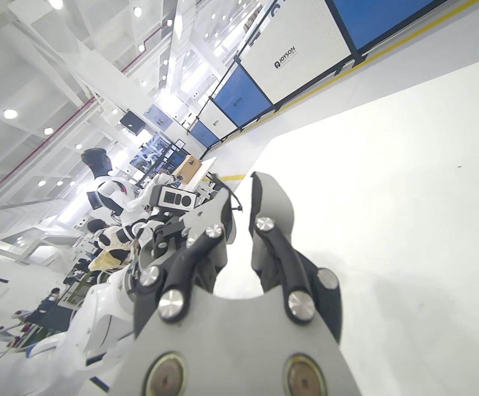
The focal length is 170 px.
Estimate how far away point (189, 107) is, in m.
5.135
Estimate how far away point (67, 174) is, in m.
4.256
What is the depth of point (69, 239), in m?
3.522
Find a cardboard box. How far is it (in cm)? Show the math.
Position in the image: (190, 165)
Opposite edges: (181, 176), (196, 159)
Apparent span = √((196 - 181)² + (176 - 159)²) = 23 px
Real span ≈ 25.1 cm
Distance from the camera = focal length · real span / apparent span = 170 · 25.1 / 23 = 185.5 cm
